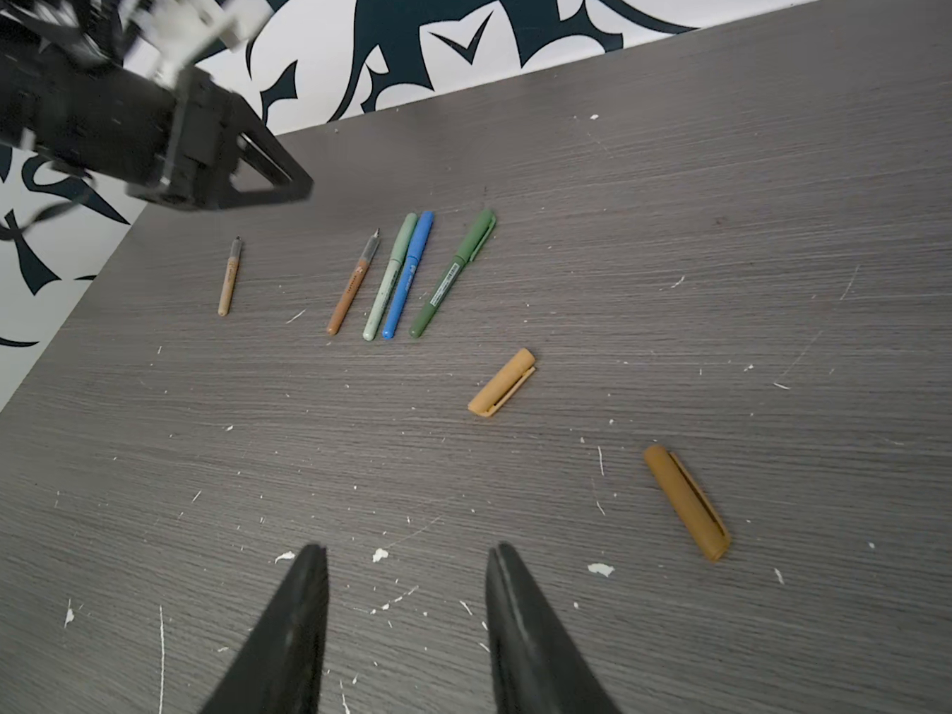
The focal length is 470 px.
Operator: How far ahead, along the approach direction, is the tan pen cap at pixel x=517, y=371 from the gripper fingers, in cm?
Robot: 21.9 cm
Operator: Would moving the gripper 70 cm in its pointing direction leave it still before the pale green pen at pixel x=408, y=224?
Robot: no
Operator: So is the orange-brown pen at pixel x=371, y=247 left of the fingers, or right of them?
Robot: left
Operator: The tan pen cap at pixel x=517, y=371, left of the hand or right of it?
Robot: right
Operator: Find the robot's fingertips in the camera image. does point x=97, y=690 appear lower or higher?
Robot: lower
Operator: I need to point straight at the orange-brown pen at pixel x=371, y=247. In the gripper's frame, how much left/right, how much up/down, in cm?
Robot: left 3.4 cm / down 9.3 cm
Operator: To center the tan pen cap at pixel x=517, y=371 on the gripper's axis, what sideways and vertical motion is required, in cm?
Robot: right 8.1 cm / down 11.2 cm
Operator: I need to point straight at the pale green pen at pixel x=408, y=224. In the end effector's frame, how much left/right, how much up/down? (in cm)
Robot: right 0.5 cm / down 7.0 cm
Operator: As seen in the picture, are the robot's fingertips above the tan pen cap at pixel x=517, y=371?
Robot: no
